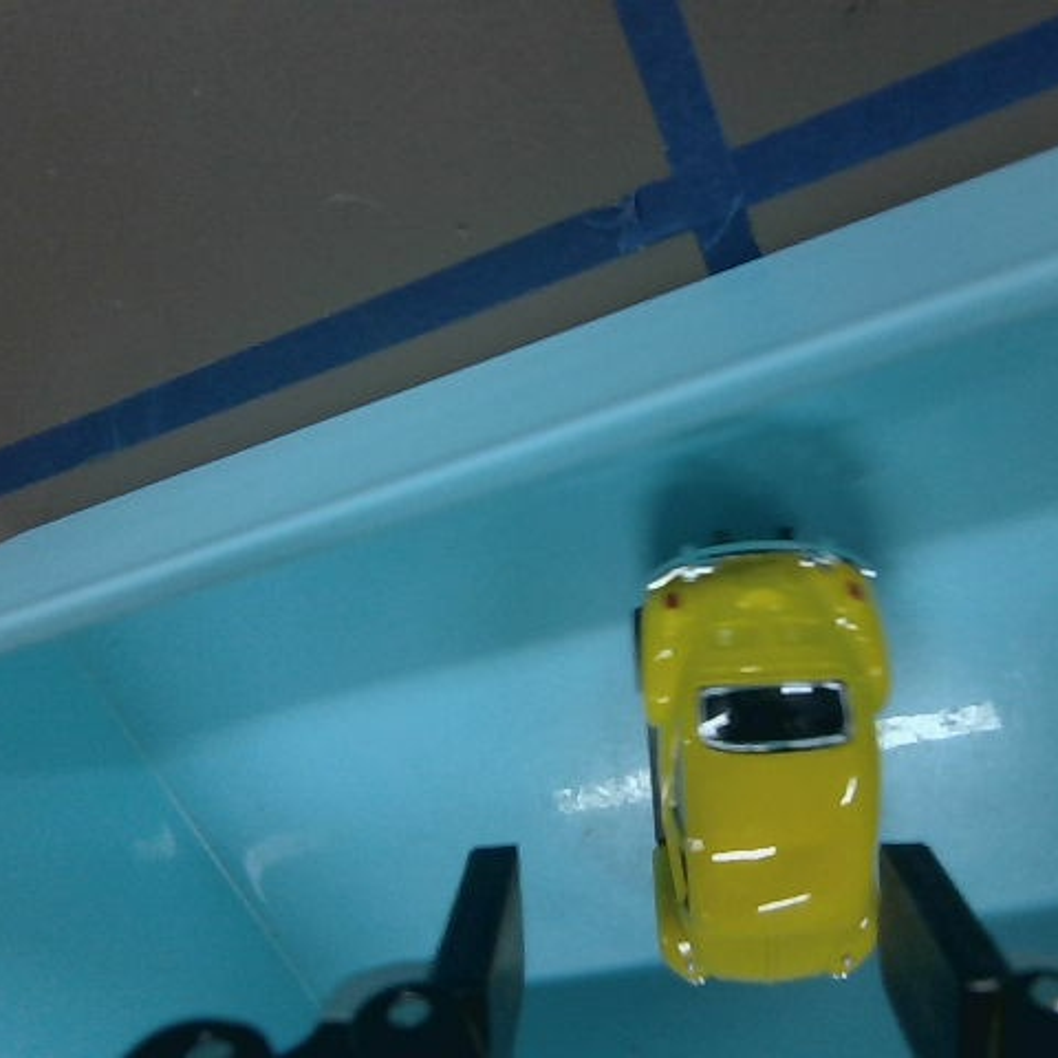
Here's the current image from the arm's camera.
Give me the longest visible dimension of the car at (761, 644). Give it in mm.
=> 77 millimetres
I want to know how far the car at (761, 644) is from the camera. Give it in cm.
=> 16.7 centimetres
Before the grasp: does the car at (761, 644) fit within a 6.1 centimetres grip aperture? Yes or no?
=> yes
